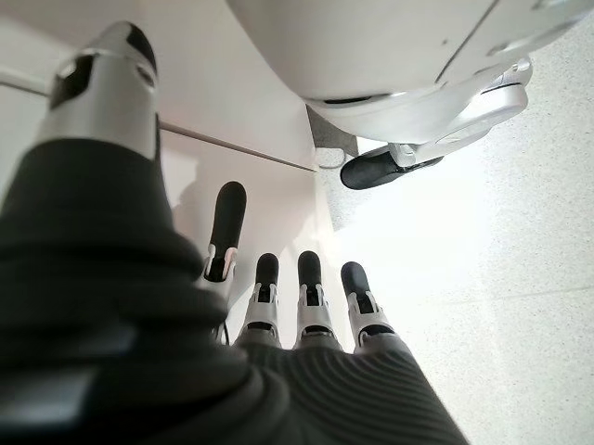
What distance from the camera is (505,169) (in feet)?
1.724

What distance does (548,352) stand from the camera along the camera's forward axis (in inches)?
21.35

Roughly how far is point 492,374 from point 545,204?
33.3 cm

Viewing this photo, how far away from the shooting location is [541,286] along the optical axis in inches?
20.97

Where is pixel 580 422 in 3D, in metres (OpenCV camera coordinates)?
(0.561, 0.403, 0.544)

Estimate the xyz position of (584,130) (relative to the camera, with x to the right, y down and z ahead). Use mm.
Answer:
(507, -126, 494)

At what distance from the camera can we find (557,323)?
53.3 cm

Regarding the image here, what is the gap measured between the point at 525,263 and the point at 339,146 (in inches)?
15.48

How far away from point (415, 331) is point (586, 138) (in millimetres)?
446

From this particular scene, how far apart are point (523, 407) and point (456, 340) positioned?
171 millimetres

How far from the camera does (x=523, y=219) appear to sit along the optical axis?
0.527 metres

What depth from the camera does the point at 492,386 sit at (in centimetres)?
57.1

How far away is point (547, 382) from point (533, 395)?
3.6 cm

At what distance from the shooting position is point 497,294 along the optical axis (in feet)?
1.806

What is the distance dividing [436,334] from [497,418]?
0.196 meters

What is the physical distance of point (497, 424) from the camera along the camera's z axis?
22.72 inches

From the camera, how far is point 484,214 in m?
0.540

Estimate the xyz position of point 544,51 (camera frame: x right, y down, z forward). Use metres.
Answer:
(0.441, -0.258, 0.494)
